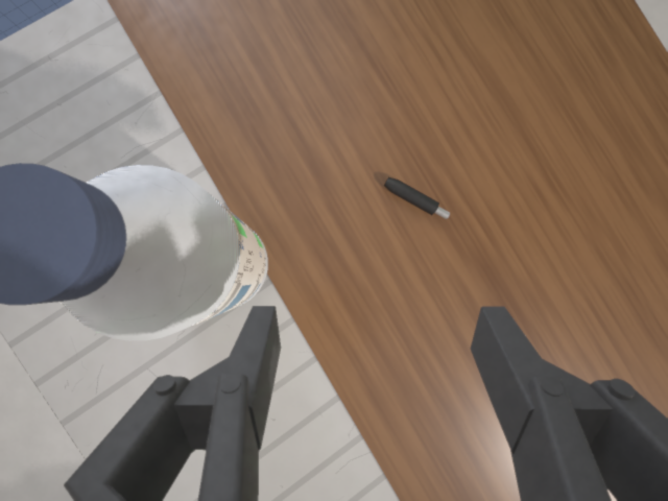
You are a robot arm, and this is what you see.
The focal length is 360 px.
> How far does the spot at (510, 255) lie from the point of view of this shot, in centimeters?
27.0 centimeters
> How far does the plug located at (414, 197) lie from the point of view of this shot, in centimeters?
25.7 centimeters
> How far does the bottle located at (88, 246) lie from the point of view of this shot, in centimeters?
7.7 centimeters
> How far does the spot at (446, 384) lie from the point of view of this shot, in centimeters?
25.9 centimeters
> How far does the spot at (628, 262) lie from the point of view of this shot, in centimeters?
27.6 centimeters
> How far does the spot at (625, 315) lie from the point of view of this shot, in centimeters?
27.3 centimeters
